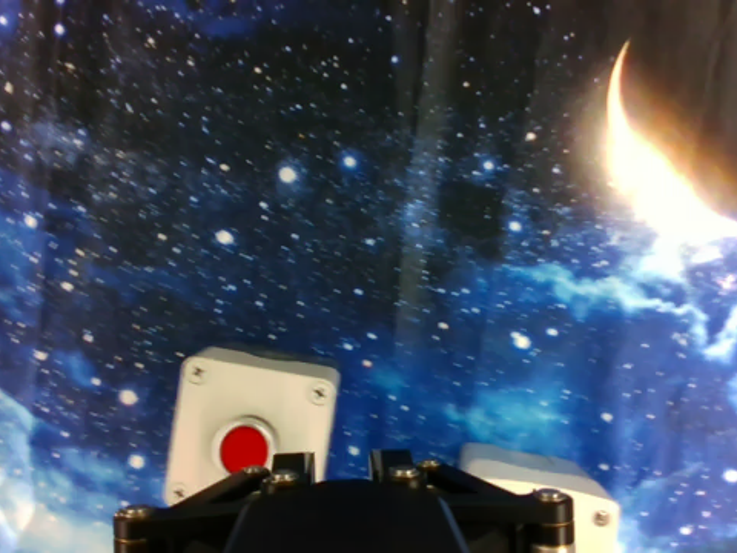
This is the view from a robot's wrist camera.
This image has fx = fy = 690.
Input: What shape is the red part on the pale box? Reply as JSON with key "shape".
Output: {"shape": "round"}
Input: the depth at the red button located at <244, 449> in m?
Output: 0.324
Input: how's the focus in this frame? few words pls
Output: Slightly soft overall
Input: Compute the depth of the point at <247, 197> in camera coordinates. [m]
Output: 0.415
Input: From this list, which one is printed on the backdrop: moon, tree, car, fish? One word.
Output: Moon
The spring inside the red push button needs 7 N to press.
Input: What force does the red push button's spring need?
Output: It needs 7 N to press.
